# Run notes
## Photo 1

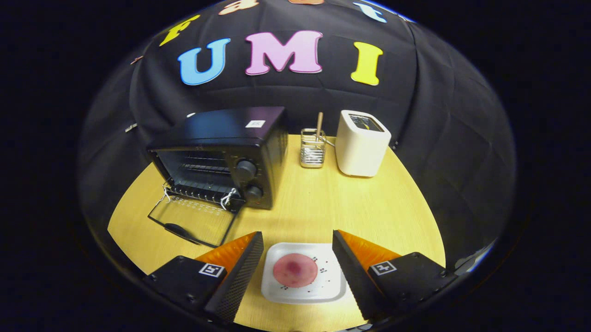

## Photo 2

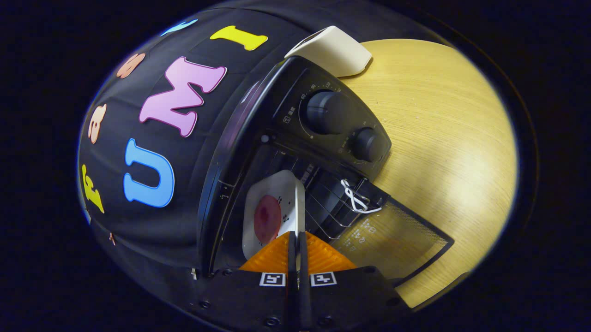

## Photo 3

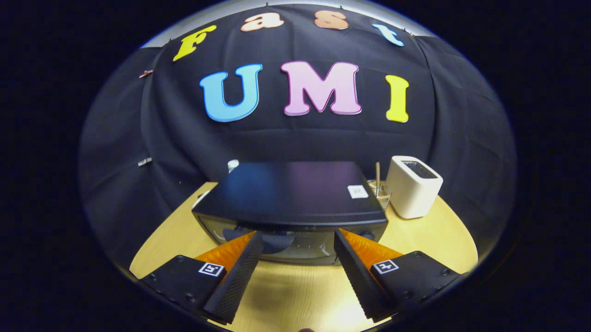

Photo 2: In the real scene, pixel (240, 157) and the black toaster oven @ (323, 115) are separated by 0.063 meters, point to point.
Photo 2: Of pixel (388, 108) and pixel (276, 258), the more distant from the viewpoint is pixel (388, 108).
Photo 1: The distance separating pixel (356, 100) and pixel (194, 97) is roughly 0.884 meters.
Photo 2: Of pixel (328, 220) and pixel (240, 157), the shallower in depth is pixel (240, 157).
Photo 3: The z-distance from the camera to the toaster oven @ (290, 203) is 0.238 meters.
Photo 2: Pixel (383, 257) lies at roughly 0.147 meters from the camera.
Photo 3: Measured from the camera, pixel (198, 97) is 0.577 meters away.
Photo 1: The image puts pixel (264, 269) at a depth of 0.219 meters.
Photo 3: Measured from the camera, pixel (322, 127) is 0.692 meters away.
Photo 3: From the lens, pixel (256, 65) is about 0.528 meters away.
